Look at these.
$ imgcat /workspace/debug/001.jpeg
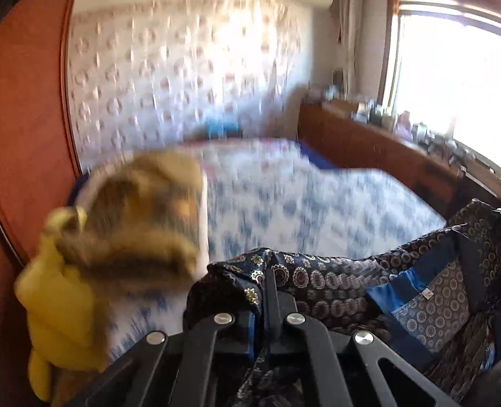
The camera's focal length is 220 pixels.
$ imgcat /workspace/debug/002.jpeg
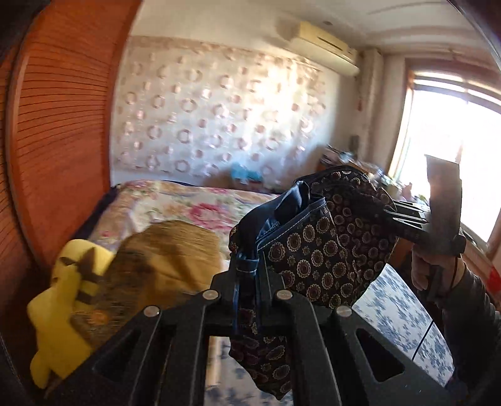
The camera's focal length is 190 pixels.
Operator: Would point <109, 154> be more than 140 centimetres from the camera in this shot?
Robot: no
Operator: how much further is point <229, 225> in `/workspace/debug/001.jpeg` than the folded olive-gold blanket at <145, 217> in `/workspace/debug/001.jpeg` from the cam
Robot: By about 9.8 centimetres.
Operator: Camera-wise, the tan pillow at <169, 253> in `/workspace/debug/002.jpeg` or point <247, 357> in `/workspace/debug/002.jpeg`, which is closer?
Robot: I'd say point <247, 357> in `/workspace/debug/002.jpeg`.
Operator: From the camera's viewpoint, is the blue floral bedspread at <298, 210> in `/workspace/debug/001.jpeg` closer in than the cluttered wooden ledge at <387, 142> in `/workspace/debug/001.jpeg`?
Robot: yes
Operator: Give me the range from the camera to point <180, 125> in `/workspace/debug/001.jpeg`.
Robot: 187.4 centimetres.
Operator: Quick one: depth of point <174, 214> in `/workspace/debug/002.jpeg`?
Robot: It's roughly 97.5 centimetres from the lens.
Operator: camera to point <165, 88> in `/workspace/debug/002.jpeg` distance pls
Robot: 143.5 centimetres.
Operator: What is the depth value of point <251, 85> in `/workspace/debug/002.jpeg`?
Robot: The camera is 162.0 centimetres from point <251, 85> in `/workspace/debug/002.jpeg`.
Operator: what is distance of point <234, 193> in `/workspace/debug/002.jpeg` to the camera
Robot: That's 135.3 centimetres.
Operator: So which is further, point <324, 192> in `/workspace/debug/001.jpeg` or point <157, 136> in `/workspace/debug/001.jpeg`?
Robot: I think point <157, 136> in `/workspace/debug/001.jpeg`.
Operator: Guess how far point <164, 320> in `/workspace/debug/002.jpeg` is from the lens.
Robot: Close to 6.3 centimetres.
